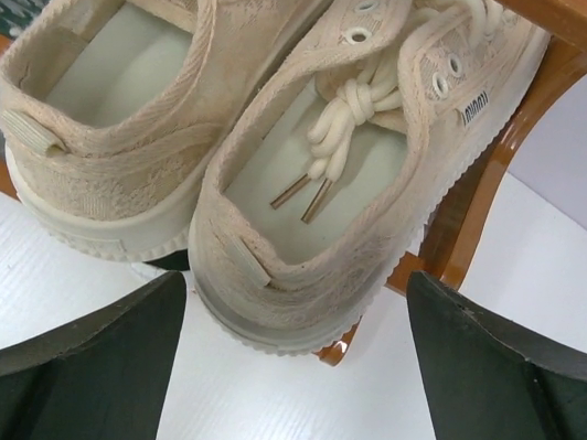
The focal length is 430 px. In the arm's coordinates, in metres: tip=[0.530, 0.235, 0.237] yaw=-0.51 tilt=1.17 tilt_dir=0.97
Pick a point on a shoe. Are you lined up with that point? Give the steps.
Shoe: pixel (131, 76)
Spot straight below the gripper: (247, 319)
Gap right in the picture: about -0.060 m
Gap up in the picture: about 0.068 m
Picture right, in the arm's axes = (cos(yaw), sin(yaw)) = (cos(-0.51), sin(-0.51)) = (0.873, -0.488)
Picture up, in the arm's axes = (-sin(yaw), cos(yaw)) = (0.488, 0.873)
Move = gap right * picture right + gap up * picture up = -0.060 * (0.873, -0.488) + 0.068 * (0.488, 0.873) = (-0.019, 0.089) m
New position = tip + move = (0.530, 0.235) + (-0.019, 0.089) = (0.511, 0.324) m
Length of the move = sqrt((-0.019)^2 + 0.089^2) = 0.091 m
Lined up (within 0.02 m)? 0.091 >= 0.02, so no
